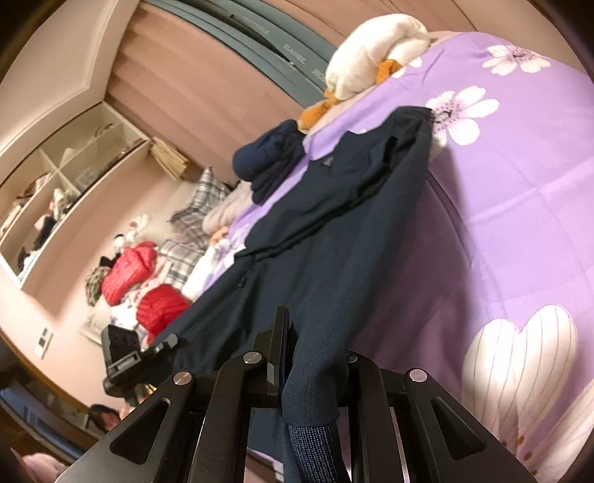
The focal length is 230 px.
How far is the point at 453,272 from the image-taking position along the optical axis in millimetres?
157

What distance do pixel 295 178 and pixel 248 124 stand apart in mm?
997

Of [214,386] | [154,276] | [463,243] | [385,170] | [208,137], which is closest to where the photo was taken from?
[214,386]

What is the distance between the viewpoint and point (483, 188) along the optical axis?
0.168 metres

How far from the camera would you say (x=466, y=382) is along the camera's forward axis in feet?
0.331

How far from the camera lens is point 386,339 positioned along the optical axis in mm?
166

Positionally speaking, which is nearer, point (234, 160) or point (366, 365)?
point (366, 365)

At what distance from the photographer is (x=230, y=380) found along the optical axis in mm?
67

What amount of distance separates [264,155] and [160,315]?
0.706m

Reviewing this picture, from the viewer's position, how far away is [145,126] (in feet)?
4.910

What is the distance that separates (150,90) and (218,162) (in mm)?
940

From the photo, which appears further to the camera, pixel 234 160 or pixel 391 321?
pixel 234 160

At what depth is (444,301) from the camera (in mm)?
150

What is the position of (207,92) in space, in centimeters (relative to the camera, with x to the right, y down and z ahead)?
(-62.6, -115.9, 123.9)

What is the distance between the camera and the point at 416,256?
0.625ft

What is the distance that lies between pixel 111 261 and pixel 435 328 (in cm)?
178.3

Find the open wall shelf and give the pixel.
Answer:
[63,185]

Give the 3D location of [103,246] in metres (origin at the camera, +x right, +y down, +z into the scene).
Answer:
(-1.441, -0.067, 1.272)
